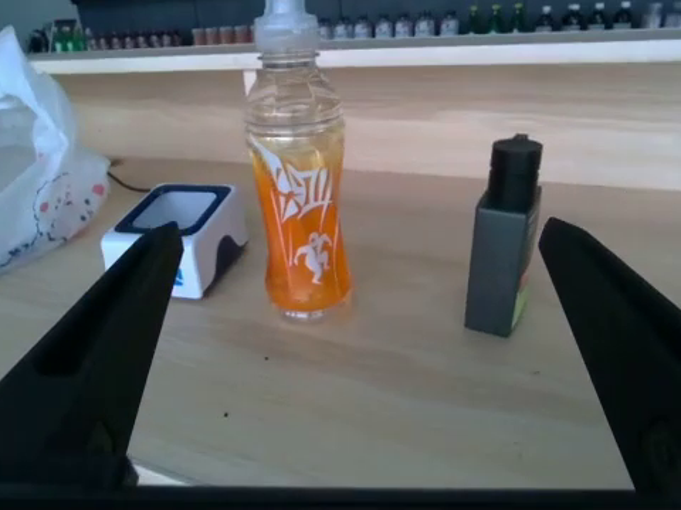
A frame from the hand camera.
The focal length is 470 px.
Measured from the camera, pixel (261, 146) is 0.298 m away.
Of pixel (223, 437) and pixel (392, 106), nearest the camera position is pixel (223, 437).
As far as I can tell, pixel (358, 125) is 0.632 m from the camera.
The depth of pixel (186, 473) is 0.282 m.
Measured point to point, pixel (223, 437) and pixel (206, 478) are 0.030 m apart.
The actual distance between pixel (373, 54) and pixel (358, 125) is close to 0.149 m.
Measured from the camera, the closer of pixel (373, 54) and pixel (206, 478) is pixel (206, 478).
